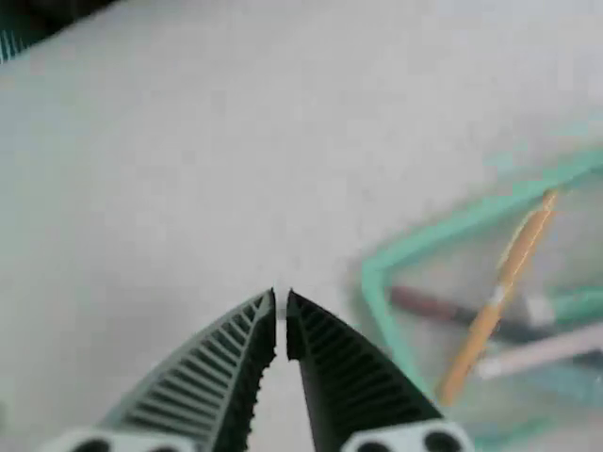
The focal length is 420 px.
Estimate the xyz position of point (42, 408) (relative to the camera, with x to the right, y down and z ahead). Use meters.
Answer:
(-0.208, 0.143, 0.342)

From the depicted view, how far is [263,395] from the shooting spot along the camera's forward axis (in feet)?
0.95

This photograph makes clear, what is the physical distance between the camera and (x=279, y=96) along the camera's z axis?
0.34m

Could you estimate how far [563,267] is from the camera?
0.819 feet

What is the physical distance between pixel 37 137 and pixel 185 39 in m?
0.17

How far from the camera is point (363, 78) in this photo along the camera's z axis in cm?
31.8

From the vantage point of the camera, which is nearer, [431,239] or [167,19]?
[431,239]

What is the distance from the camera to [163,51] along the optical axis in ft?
1.25

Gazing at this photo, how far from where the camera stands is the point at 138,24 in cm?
39.3

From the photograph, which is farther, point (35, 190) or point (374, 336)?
point (35, 190)

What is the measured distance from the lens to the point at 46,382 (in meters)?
0.34

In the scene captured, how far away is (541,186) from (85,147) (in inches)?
14.38

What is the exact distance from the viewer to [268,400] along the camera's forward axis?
11.36 inches

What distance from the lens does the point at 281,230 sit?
0.31 m

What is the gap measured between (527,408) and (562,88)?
198mm

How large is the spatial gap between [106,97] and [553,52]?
35.9cm

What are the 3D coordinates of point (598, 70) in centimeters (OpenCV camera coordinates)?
(18.8, -10.1, 26.9)

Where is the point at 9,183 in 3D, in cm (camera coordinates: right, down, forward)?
(-27.5, -4.4, 40.2)

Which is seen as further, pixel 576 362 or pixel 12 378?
pixel 12 378

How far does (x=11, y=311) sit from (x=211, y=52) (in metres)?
0.28

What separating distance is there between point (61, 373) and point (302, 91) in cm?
29.5
